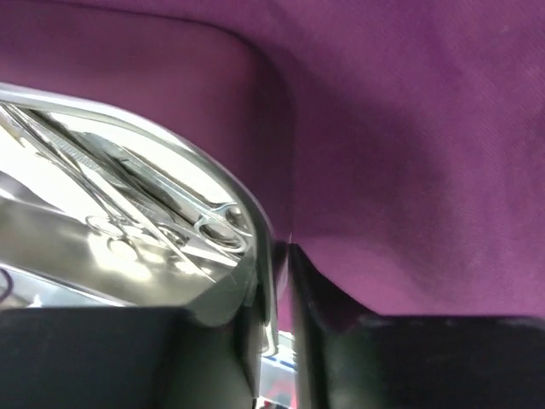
> At what distance from the camera does the spot at pixel (399, 65) appear?
(1) 16.1 centimeters (2) 64.4 centimeters (3) 8.0 centimeters (4) 32.2 centimeters
(3)
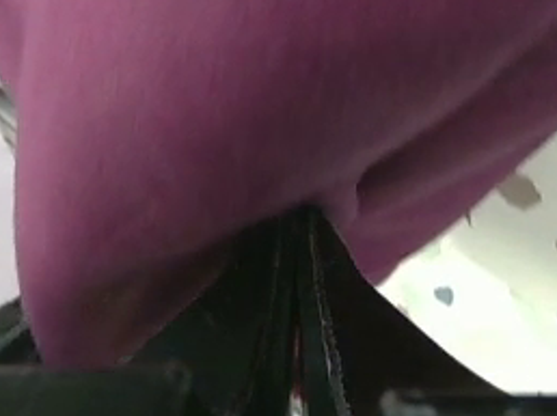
> At what distance from the camera does the spot at pixel (292, 268) appear?
(1) 3.9 centimeters (2) 11.7 centimeters (3) 6.8 centimeters
(2)
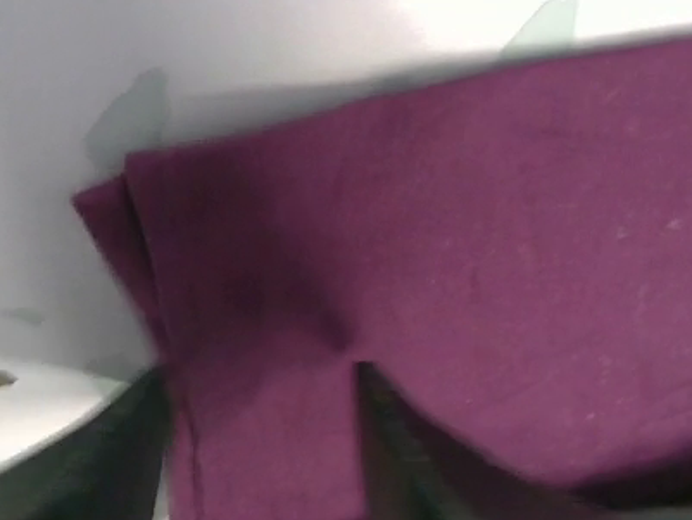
> At what distance from the camera does the spot at pixel (661, 73) appear?
(1) 13.2 centimeters (2) 22.9 centimeters
(1)
